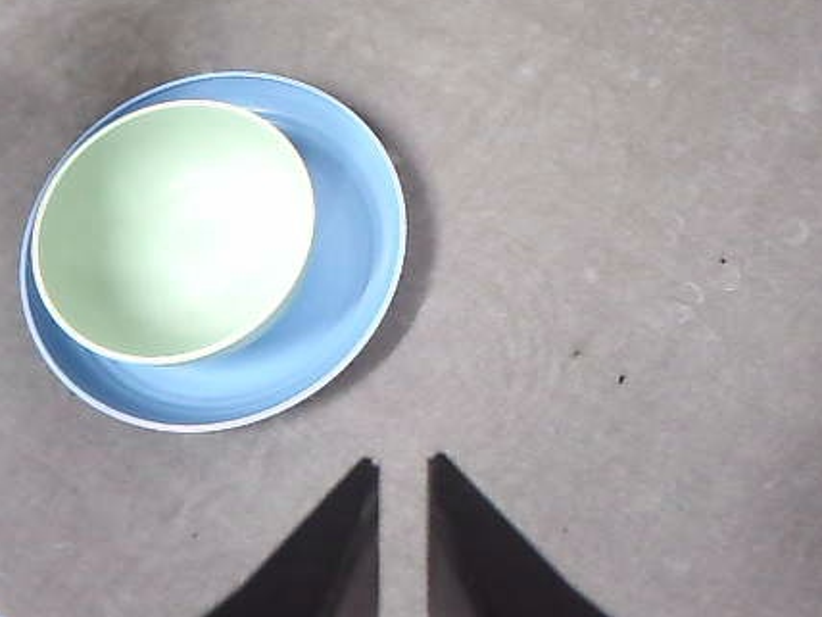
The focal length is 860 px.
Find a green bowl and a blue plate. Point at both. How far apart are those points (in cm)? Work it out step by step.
Green bowl: at (177, 222), depth ≈ 46.1 cm
Blue plate: at (244, 385), depth ≈ 42.9 cm
Gap across the image ≈ 9.3 cm
Depth gap = 46.1 - 42.9 = 3.2 cm
Straight-line distance = √(gap across the image² + depth gap²) = √(9.3² + 3.2²) = 9.8 cm
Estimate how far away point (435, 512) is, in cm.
10.6
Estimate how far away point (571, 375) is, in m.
0.425
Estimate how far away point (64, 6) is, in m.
0.542
